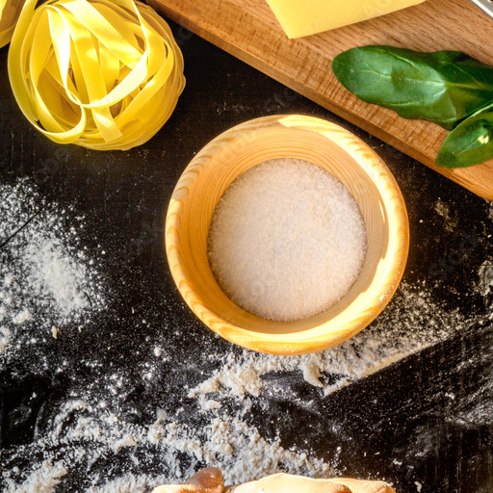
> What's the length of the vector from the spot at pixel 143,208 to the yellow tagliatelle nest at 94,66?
2.7 inches.
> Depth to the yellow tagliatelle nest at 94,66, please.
15.1 inches.
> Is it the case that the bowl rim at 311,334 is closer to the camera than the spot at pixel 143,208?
Yes.
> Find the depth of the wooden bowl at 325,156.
15.2 inches.
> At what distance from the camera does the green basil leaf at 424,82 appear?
14.9 inches.
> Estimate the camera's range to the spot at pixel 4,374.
16.5 inches.
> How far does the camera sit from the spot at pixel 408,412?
16.4 inches.
